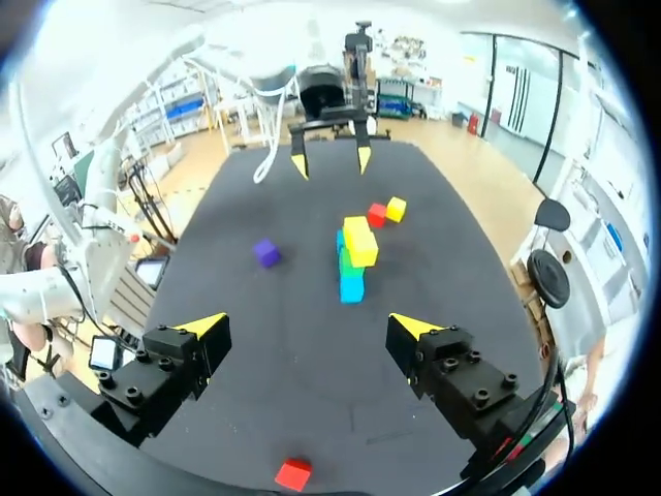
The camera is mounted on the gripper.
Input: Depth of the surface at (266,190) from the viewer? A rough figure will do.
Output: Its depth is about 51 cm.
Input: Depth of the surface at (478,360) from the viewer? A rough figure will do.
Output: Its depth is about 5 cm.
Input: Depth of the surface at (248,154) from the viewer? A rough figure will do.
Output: Its depth is about 68 cm.
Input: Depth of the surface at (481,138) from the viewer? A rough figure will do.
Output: Its depth is about 294 cm.
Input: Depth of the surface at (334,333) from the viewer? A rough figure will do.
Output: Its depth is about 28 cm.
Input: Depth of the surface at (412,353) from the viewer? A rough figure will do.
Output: Its depth is about 8 cm.
